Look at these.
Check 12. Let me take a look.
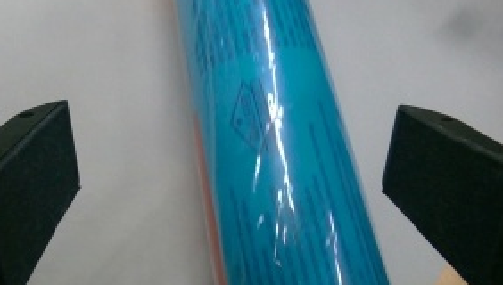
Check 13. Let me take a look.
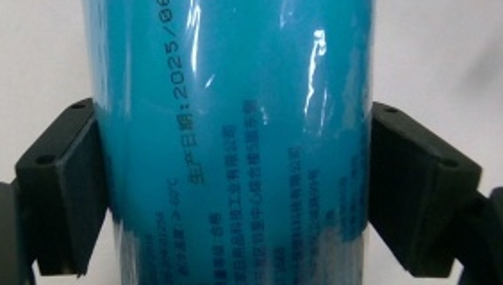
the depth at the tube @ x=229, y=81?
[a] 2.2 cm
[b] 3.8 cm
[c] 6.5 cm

c

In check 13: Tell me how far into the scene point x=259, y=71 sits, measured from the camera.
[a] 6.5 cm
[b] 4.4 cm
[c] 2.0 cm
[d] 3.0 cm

a

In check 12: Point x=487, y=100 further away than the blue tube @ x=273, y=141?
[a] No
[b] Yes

b

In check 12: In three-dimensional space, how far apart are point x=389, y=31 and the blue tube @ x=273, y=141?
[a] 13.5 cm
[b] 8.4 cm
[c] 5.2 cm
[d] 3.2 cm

a

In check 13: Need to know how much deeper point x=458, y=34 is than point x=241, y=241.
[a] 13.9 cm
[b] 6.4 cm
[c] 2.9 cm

a

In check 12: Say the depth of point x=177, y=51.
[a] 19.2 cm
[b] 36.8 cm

a

